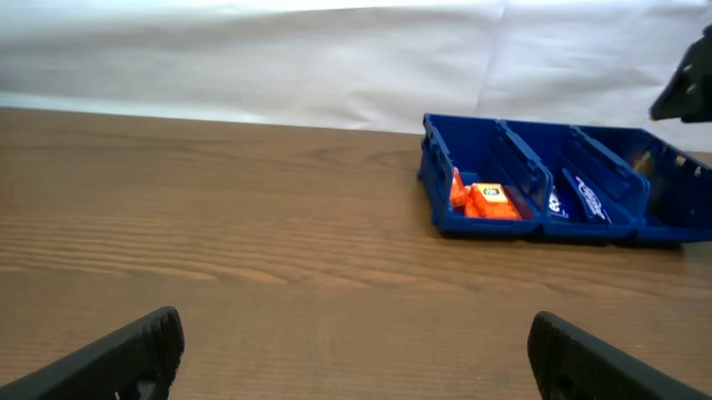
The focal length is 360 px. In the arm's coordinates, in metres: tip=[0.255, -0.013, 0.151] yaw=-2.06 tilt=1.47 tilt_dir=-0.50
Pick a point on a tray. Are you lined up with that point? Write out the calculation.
Tray: pixel (488, 227)
Where the gripper would land, going straight down: below the image
Offset right in the image ≈ 0.139 m
Offset up in the image ≈ 0.243 m
Image right, in the arm's axes = (cos(yaw), sin(yaw)) = (cos(-2.06), sin(-2.06)) = (-0.470, -0.883)
Image up, in the arm's axes = (-sin(yaw), cos(yaw)) = (0.883, -0.470)
Move = offset right · image right + offset up · image up = 0.139 · (-0.470, -0.883) + 0.243 · (0.883, -0.470) = (0.149, -0.237) m
Target = tip + move = (0.255, -0.013) + (0.149, -0.237) = (0.404, -0.250) m
Length of the move = √(0.149² + (-0.237)²) = 0.280 m
Lined up (within 0.02 m)? 0.280 ≥ 0.02, so no
